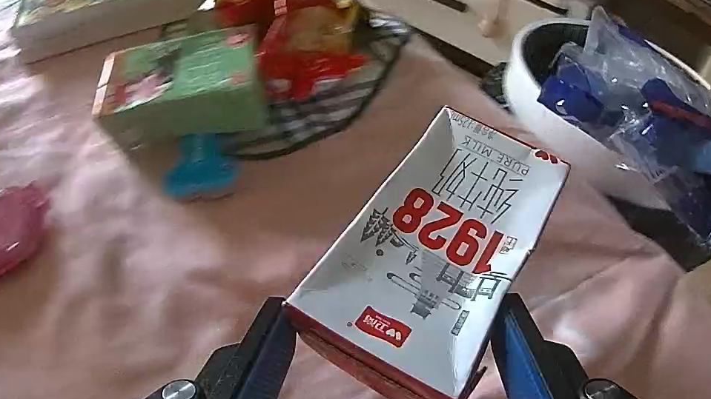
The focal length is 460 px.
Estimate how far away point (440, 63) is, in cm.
29.7
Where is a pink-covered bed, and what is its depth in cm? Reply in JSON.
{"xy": [130, 295], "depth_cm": 16.0}
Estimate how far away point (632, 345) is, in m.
0.171
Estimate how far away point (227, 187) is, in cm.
20.4
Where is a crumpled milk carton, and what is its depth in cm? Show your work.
Position in the image: (434, 251)
Edges: (359, 213), (504, 295)
Apparent size = √((504 − 359)² + (295 − 213)²) = 167 px
Real size ≈ 4.4 cm
Distance from the camera = focal length × real size / apparent size = 460 × 4.4 / 167 = 12.1 cm
